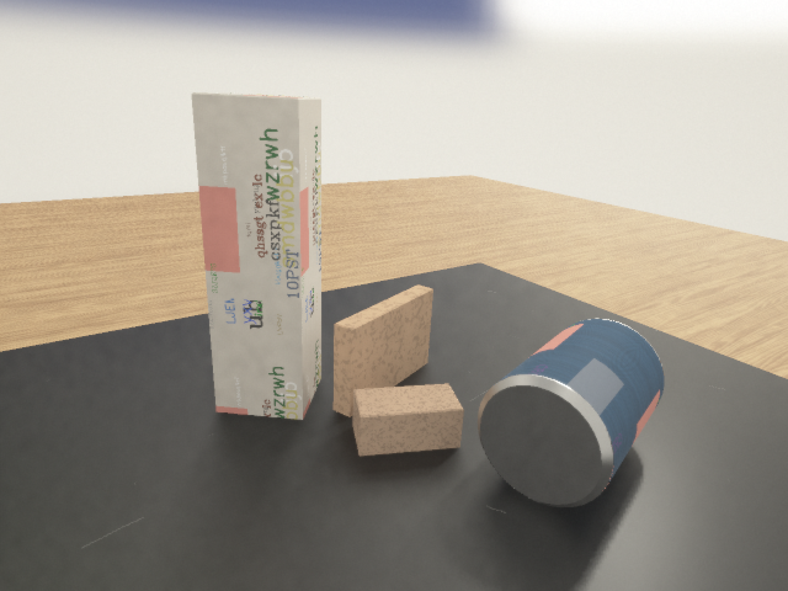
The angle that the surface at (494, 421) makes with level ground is 90°.
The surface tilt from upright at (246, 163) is 0°.
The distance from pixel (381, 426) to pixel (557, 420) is 102 millimetres.
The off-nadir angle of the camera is 69°.
